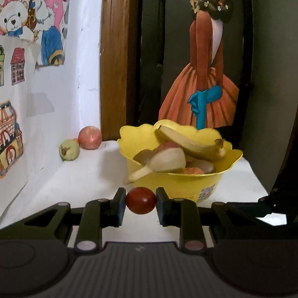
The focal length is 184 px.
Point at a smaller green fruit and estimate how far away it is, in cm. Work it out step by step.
Pixel: (69, 150)
Edges: (69, 139), (69, 161)
Apparent size = 161 − 139 = 22 px
Actual size ≈ 5.4 cm
Depth = focal length × actual size ÷ apparent size = 184 × 5.4 ÷ 22 = 45.2 cm
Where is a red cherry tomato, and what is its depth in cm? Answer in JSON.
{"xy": [140, 200], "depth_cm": 13.2}
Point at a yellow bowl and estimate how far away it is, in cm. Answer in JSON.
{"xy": [179, 184], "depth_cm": 24.2}
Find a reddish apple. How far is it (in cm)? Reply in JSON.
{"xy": [89, 137], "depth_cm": 47.8}
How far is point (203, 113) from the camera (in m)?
0.927
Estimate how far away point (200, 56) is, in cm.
77.4
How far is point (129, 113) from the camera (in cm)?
59.8
